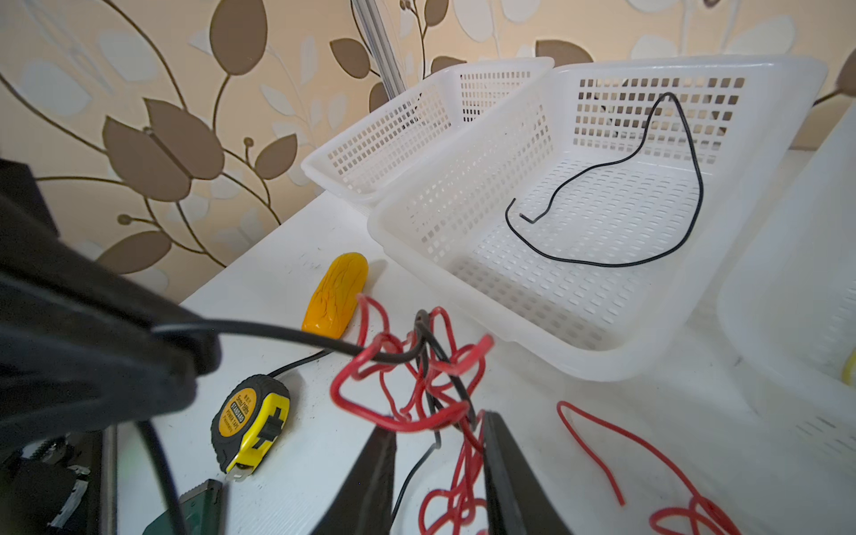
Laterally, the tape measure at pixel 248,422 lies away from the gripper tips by 17 cm left.
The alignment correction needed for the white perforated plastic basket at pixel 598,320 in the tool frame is 14 cm right and 8 cm down.
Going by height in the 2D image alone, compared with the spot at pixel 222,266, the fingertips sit lower.
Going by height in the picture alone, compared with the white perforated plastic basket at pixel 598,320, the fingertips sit lower.
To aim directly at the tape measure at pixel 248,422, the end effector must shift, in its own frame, down.
